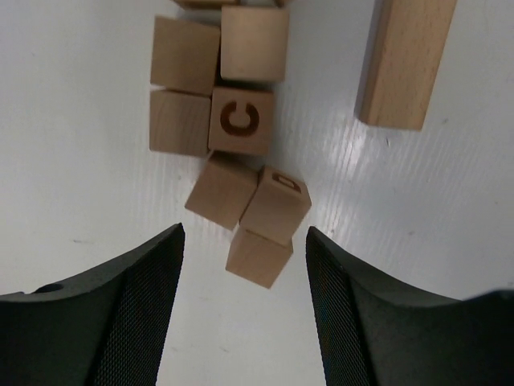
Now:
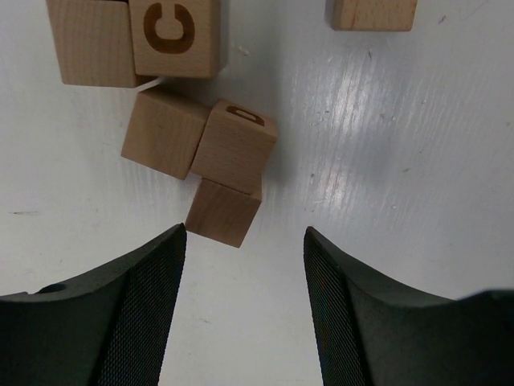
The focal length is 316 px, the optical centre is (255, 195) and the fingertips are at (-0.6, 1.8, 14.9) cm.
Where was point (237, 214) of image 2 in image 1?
[271, 261]
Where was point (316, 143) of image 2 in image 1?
[339, 205]
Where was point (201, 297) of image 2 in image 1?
[223, 327]
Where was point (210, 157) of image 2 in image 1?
[255, 214]
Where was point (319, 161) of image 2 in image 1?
[339, 219]
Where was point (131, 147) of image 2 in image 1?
[194, 201]
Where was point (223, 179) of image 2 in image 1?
[264, 232]
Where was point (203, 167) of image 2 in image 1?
[248, 221]
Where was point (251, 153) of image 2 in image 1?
[289, 214]
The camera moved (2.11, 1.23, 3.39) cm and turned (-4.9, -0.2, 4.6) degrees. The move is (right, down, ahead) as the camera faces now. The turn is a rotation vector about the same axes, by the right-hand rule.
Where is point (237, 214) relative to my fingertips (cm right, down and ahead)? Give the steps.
Match in image 1: (271, 261)
Lens distortion: small
With the camera's turn undone = (271, 261) rotated by (4.9, 0.2, -4.6) degrees = (276, 232)
Disparity in x = 276 - 237 = 39 px
Pixels from centre = 276 - 255 = 21 px
Depth = (focal length * move right - pixels from centre * move ahead) / disparity = (316 * 2.11 - 21 * 3.39) / 39 = (666.76 - 71.19) / 39 = 595.57 / 39 = 15.3 cm
Right of the camera = (x - centre x) * depth / focal length = (237 - 255) * 15.3 / 316 = -0.9 cm
Down from the camera = (y - centre y) * depth / focal length = (214 - 195) * 15.3 / 316 = 0.9 cm
From the fingertips = (right, down, depth) - fingertips = (-0.9, 0.9, 15.3) - (-0.6, 1.8, 14.9) = (-0.3, -0.9, 0.4) cm
Between the fingers? maybe
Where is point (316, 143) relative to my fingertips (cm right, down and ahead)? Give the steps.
Match in image 1: (339, 205)
Lens distortion: small
With the camera's turn undone = (339, 205) rotated by (4.9, 0.2, -4.6) degrees = (340, 171)
Disparity in y = 171 - 143 = 28 px
Pixels from centre = 171 - 195 = -24 px
Depth = (focal length * move down - pixels from centre * move ahead) / disparity = (316 * 1.23 - (-24) * 3.39) / 28 = (388.68 - (-81.36)) / 28 = 470.04 / 28 = 16.8 cm
Right of the camera = (x - centre x) * depth / focal length = (316 - 255) * 16.8 / 316 = 3.2 cm
Down from the camera = (y - centre y) * depth / focal length = (143 - 195) * 16.8 / 316 = -2.8 cm
From the fingertips = (right, down, depth) - fingertips = (3.2, -2.8, 16.8) - (-0.6, 1.8, 14.9) = (3.8, -4.6, 1.9) cm
Between the fingers? no
